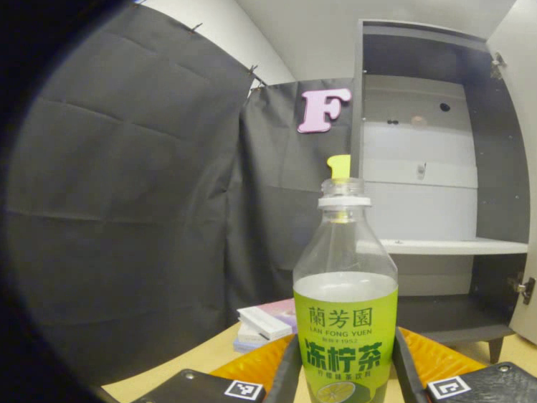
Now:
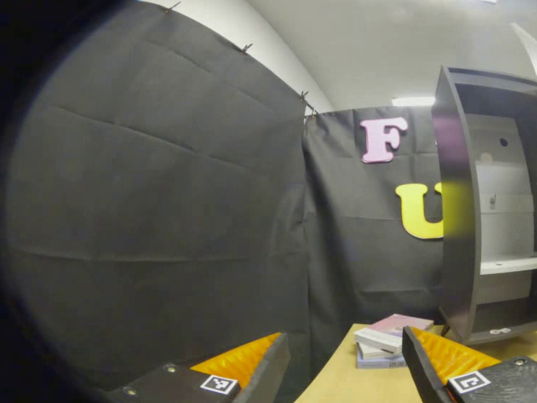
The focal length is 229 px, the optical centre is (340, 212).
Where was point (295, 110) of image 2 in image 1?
[240, 82]
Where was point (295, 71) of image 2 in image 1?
[253, 46]
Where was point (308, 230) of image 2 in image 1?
[232, 201]
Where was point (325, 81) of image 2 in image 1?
[288, 54]
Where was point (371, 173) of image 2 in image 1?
[304, 143]
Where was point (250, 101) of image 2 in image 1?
[185, 71]
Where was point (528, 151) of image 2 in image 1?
[474, 118]
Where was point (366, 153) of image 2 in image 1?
[302, 123]
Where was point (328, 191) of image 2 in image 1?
[257, 161]
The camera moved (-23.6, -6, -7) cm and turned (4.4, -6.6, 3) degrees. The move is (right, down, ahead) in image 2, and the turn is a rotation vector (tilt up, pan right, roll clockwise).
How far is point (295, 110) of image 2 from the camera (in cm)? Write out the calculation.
In image 1: (240, 82)
Lens distortion: too large to triangulate
Depth ~ 123.8 cm
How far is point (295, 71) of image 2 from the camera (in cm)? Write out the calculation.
In image 1: (253, 46)
Lens distortion: too large to triangulate
Depth ~ 187.4 cm
